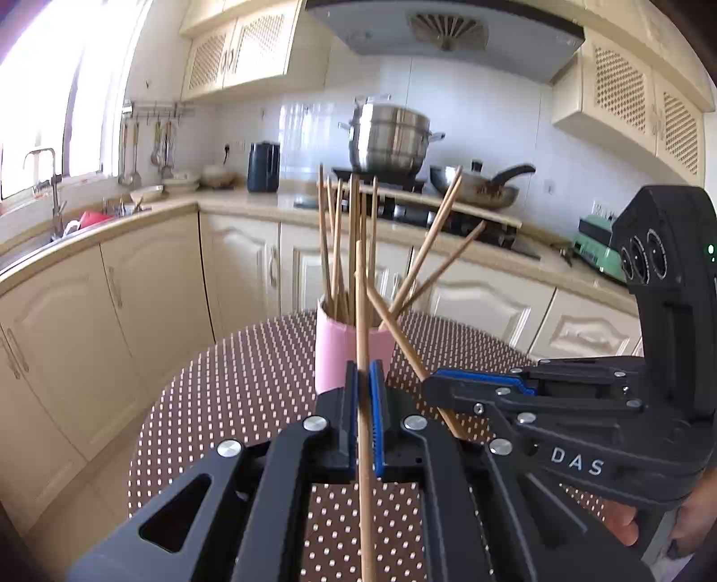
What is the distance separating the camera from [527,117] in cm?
80.2

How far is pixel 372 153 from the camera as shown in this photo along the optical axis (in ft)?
2.571

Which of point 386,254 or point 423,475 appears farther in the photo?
point 386,254

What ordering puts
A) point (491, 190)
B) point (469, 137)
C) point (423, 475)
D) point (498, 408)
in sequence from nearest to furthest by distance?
point (423, 475) → point (498, 408) → point (491, 190) → point (469, 137)

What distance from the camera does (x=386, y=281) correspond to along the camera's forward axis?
28.95 inches

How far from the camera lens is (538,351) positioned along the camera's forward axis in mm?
658

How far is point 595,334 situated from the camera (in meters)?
0.571

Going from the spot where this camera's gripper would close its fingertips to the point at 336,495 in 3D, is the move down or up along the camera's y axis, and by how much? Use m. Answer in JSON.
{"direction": "down", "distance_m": 0.131}

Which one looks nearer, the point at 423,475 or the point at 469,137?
the point at 423,475

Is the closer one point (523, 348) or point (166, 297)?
point (523, 348)

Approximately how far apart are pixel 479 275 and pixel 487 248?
76 mm

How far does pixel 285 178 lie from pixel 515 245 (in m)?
1.142

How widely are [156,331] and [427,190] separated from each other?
3.814 feet

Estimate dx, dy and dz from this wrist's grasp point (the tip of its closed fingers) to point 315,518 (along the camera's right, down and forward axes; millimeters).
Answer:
(-36, 141, 36)

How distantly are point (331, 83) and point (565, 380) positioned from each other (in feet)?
4.654

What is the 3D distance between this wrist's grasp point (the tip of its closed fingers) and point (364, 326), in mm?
24

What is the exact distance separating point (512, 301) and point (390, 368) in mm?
462

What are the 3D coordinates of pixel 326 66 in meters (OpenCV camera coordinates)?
(-0.163, -1.108, 0.956)

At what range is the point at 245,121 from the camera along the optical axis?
1226 millimetres

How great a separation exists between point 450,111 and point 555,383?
1189 millimetres

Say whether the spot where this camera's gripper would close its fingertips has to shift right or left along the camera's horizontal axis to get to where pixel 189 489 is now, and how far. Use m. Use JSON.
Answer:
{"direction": "left", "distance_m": 0.042}

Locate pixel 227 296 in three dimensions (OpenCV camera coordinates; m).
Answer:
(-0.524, -0.009, 0.997)

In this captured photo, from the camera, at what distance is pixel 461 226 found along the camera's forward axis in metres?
0.802

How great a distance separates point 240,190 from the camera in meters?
1.123

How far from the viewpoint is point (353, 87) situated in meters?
0.996

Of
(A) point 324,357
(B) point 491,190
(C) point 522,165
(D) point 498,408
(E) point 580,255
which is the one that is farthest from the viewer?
(E) point 580,255

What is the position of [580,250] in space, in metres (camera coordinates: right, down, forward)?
(0.794, -0.176, 0.749)
